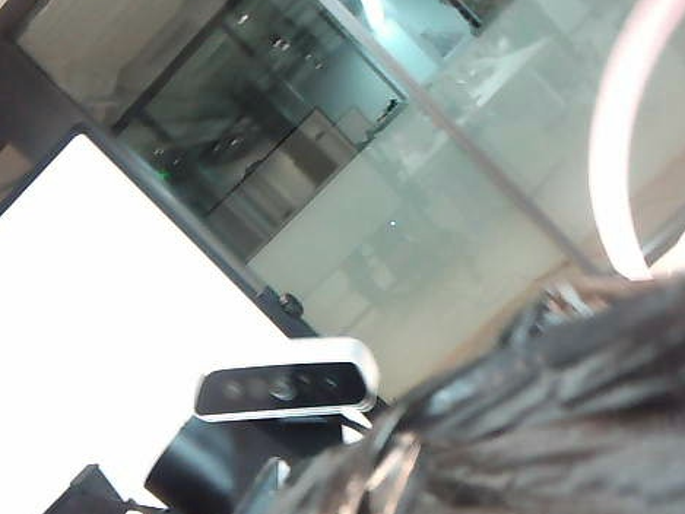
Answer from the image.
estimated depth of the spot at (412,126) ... 281.6 cm.
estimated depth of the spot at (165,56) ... 313.3 cm.
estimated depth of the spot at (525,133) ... 278.3 cm.
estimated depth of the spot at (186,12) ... 306.7 cm.
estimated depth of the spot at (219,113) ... 318.7 cm.
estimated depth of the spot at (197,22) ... 307.8 cm.
